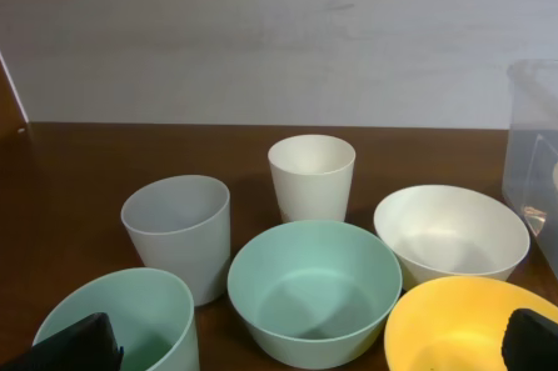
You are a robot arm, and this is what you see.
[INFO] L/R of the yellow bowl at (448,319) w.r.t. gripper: Right
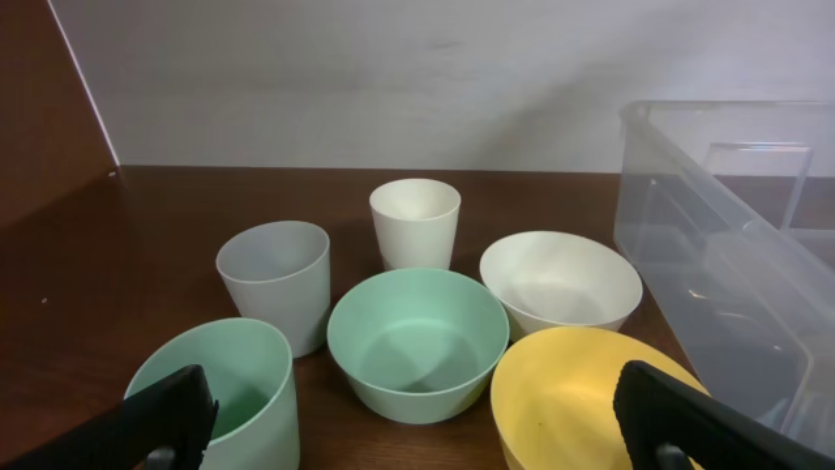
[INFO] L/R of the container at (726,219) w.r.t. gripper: Right
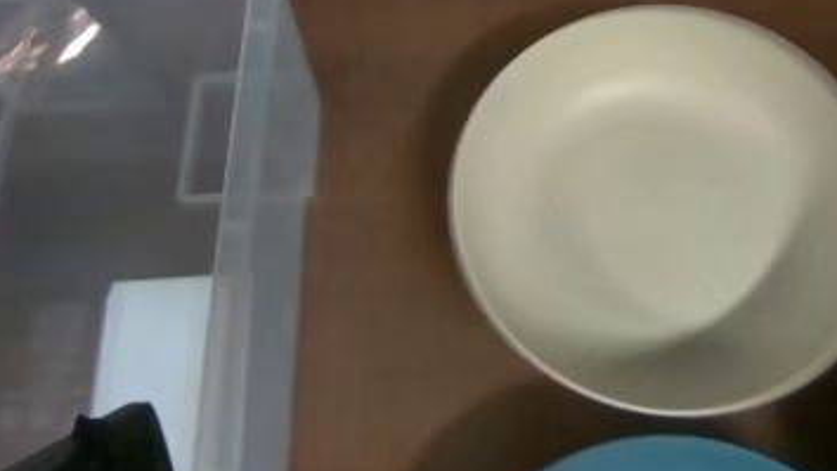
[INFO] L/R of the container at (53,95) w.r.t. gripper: Left
